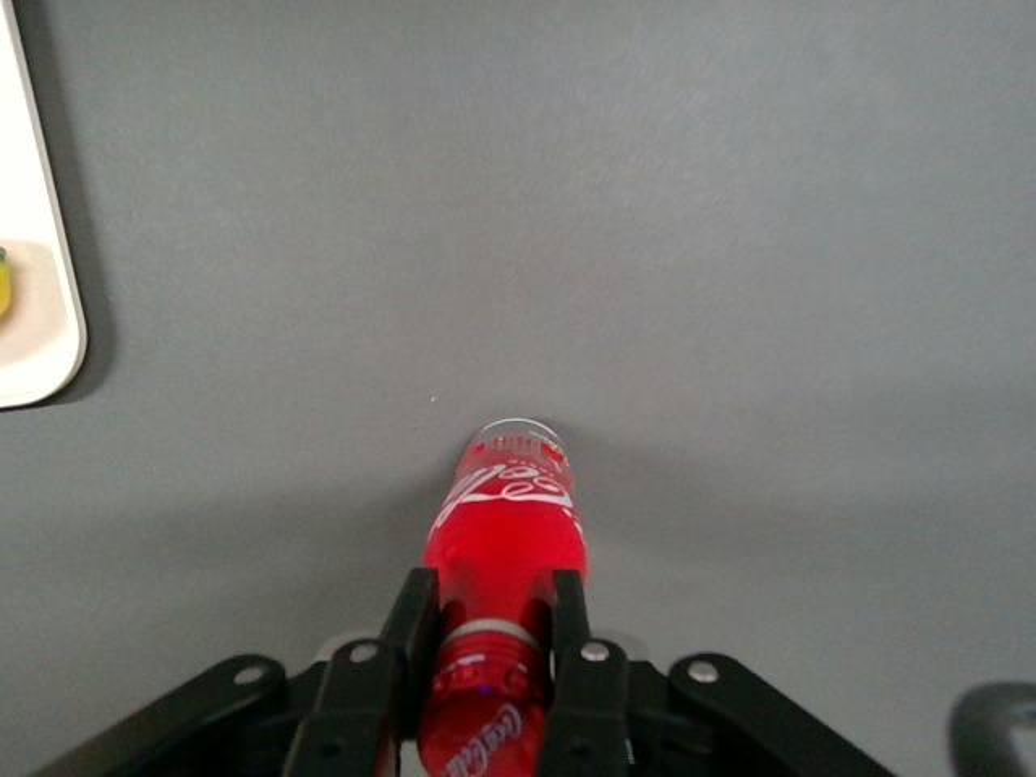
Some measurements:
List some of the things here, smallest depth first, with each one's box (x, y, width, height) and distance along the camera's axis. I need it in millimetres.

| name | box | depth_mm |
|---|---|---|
| white tray | [0, 0, 86, 408] | 284 |
| black curved object | [950, 683, 86, 94] | 330 |

